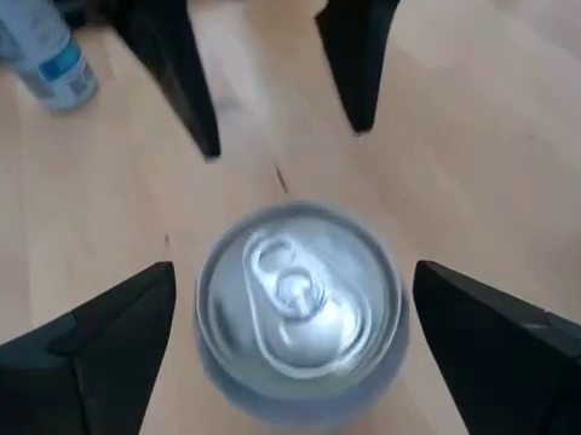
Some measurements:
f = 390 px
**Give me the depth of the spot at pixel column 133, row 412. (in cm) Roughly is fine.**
around 8 cm

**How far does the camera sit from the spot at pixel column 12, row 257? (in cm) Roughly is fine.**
around 26 cm

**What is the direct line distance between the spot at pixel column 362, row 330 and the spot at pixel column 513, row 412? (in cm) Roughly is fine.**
around 3 cm

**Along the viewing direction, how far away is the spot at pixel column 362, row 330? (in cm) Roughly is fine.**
around 10 cm

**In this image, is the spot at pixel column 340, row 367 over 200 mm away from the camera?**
no

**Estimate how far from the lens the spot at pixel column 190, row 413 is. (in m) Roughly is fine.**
around 0.20 m

